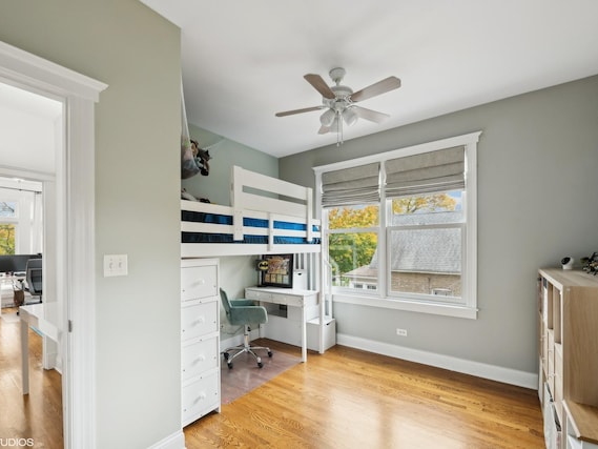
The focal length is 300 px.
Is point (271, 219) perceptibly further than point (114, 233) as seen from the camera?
Yes

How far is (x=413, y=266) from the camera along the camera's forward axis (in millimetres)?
3500

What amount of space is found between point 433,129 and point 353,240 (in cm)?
156

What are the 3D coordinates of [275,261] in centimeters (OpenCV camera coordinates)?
(-32, 49, 406)

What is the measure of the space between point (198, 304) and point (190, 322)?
0.44ft

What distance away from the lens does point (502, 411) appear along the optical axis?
2.43m

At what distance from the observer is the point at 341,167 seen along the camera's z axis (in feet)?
13.1

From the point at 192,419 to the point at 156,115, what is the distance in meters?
2.08

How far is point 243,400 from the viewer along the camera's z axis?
2534 mm

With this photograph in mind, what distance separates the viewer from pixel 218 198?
3677 mm

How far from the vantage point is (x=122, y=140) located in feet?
5.24

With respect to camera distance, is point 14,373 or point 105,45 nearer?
point 105,45

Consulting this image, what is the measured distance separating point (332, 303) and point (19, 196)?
6.10 m

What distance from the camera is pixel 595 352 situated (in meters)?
1.46

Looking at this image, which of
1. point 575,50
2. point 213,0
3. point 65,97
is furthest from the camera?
point 575,50

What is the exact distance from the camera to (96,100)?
148cm

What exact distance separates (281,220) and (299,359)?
1623mm

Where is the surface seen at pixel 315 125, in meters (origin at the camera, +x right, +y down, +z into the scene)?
(0.18, -1.12, 3.45)

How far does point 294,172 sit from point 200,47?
2.48 metres

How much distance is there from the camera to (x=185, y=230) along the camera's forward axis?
6.61ft

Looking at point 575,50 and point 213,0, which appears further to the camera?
point 575,50

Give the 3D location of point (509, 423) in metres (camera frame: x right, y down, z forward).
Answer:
(1.52, 1.45, 2.28)

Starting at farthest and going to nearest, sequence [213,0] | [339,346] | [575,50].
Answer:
1. [339,346]
2. [575,50]
3. [213,0]
